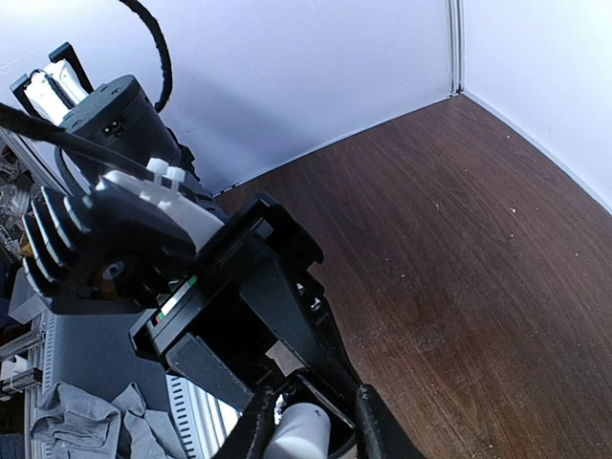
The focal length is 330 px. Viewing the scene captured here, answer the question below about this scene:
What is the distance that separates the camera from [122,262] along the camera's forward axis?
77 mm

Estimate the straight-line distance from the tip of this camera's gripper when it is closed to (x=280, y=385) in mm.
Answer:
17

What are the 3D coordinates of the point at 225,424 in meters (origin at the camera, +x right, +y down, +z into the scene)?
(-0.122, 0.280, 0.394)

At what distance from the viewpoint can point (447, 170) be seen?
58.4cm

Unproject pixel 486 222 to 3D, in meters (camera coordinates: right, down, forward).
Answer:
(0.296, -0.009, 0.493)

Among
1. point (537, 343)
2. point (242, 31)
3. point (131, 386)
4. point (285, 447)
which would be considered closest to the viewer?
point (285, 447)

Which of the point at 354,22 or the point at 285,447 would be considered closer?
the point at 285,447

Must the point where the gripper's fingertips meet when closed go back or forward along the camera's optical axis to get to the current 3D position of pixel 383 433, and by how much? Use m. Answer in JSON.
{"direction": "back", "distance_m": 0.029}

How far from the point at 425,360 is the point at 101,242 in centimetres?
42.1

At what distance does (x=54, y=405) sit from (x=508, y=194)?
3.123 ft

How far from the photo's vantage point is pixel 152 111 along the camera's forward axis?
155mm

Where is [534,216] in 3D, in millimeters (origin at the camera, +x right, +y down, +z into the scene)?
(387, -19, 471)

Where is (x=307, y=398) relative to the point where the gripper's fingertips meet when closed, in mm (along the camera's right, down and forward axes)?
(-3, 4, 8)

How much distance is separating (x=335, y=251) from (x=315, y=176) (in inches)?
7.54

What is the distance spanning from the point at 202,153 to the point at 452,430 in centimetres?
68.8

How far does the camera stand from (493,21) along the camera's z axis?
0.53 m

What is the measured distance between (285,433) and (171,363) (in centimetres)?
6.9

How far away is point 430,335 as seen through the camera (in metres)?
0.41

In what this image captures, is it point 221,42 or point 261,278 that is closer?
point 261,278

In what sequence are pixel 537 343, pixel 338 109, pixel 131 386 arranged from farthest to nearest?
pixel 338 109, pixel 131 386, pixel 537 343

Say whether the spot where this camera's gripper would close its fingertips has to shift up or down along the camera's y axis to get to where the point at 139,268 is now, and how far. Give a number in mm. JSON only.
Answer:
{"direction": "up", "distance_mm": 43}

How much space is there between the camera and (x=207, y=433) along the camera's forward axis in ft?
1.27

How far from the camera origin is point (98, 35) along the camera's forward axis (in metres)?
0.42

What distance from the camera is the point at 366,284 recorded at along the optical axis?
19.10 inches

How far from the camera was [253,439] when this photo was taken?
0.205 ft

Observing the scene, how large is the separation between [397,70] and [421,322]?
1.893 feet

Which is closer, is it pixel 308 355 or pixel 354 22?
pixel 308 355
